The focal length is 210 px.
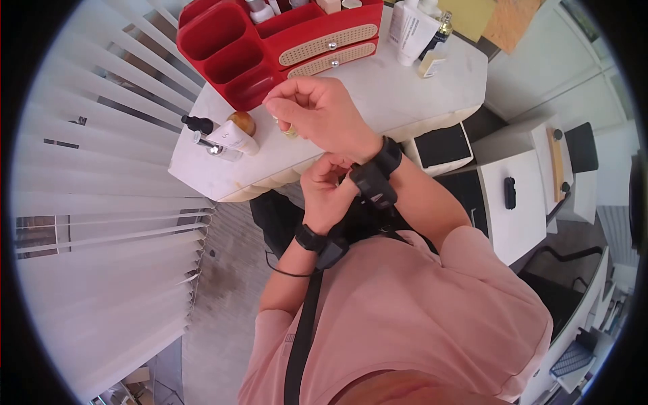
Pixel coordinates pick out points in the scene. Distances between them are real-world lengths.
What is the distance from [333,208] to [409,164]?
13.0 cm

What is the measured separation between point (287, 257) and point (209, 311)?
117.9cm

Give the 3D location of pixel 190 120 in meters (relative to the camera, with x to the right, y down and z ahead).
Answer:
(-0.246, -0.145, 0.286)

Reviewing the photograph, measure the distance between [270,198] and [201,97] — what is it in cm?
37.7

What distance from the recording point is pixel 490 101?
89.2cm

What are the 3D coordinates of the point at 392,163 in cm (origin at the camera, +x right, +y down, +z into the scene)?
(8.0, -4.8, 25.3)

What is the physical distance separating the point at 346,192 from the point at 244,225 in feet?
3.255

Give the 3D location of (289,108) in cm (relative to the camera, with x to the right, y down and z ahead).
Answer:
(-4.6, -10.9, 22.0)

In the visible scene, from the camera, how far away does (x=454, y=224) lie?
0.990ft

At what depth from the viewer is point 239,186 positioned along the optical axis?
0.421 meters

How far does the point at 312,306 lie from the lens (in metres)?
0.301

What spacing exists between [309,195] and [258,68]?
10.69 inches

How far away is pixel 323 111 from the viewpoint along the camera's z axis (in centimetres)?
22.5

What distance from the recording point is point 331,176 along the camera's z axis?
12.84 inches

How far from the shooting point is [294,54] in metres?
0.299

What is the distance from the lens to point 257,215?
2.226 ft

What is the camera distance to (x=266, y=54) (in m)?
0.281
